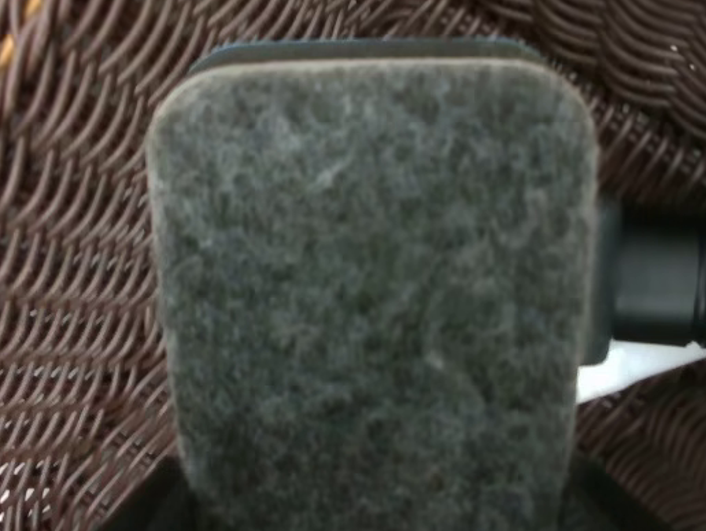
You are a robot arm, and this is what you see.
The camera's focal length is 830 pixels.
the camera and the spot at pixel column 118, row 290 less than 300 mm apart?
yes

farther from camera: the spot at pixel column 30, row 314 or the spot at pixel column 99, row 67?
the spot at pixel column 30, row 314

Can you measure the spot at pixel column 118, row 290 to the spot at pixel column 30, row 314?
24 mm

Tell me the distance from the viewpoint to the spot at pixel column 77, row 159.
188 mm

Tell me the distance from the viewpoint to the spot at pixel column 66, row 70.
172 mm

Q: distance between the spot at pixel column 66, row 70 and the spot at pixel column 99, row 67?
8 mm

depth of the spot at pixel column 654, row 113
195 mm

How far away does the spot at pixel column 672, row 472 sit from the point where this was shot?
184 mm

